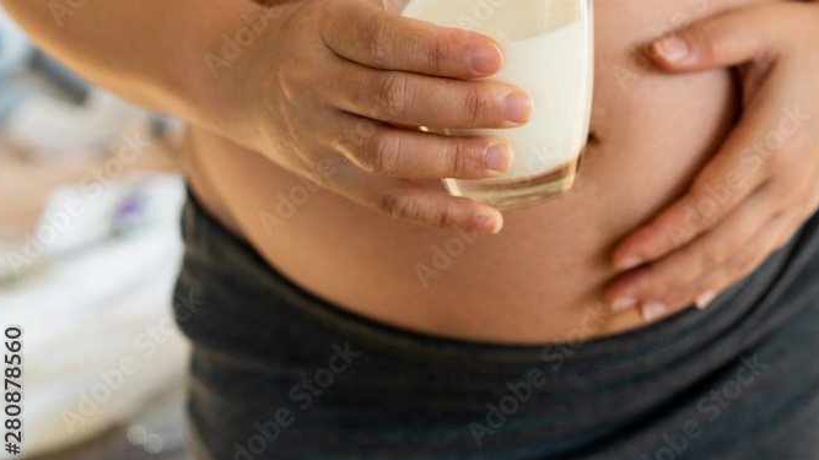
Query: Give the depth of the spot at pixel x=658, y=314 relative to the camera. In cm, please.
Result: 59.4 cm or so.
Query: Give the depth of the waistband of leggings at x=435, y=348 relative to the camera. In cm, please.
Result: 58.9 cm or so.
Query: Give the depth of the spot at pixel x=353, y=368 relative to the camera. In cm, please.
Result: 61.0 cm or so.
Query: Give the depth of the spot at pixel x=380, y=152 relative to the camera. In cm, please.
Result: 45.4 cm or so.
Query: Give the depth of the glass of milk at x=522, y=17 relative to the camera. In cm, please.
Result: 45.6 cm or so.
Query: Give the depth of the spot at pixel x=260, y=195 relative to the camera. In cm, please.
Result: 60.0 cm or so.
